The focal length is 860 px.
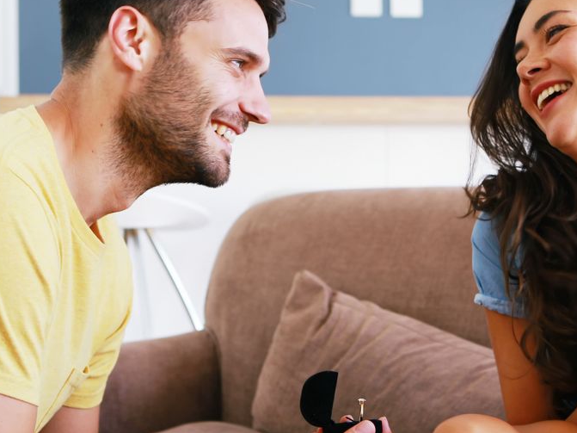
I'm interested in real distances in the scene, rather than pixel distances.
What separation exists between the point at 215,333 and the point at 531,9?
1153mm

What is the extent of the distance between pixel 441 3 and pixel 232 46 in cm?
218

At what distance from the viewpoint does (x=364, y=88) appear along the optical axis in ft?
11.1

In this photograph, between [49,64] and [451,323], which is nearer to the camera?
[451,323]

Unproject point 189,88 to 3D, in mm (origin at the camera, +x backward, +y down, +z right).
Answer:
(-1335, -197, -151)

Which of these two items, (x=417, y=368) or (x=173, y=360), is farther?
(x=173, y=360)

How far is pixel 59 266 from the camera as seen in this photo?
119 cm

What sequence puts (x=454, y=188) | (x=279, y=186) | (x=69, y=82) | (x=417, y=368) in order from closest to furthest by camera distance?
(x=69, y=82), (x=417, y=368), (x=454, y=188), (x=279, y=186)

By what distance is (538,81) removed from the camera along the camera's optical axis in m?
1.37

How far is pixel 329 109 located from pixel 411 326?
5.40ft

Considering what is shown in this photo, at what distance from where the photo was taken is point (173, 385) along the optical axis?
6.70 ft

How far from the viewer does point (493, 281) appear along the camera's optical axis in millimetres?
1419

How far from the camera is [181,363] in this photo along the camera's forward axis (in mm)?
2058

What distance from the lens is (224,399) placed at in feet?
6.95

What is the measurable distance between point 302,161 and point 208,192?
38cm

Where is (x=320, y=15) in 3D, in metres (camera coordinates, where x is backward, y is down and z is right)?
(-3.36, -0.79, 0.12)

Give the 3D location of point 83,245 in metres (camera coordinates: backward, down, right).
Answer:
(-1.26, 0.04, -0.29)

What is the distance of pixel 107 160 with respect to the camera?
4.27 feet

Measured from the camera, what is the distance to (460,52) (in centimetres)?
334

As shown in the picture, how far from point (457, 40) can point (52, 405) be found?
7.95 ft

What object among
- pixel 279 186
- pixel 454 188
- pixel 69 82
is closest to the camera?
pixel 69 82

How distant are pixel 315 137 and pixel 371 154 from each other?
23cm

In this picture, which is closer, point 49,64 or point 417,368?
point 417,368
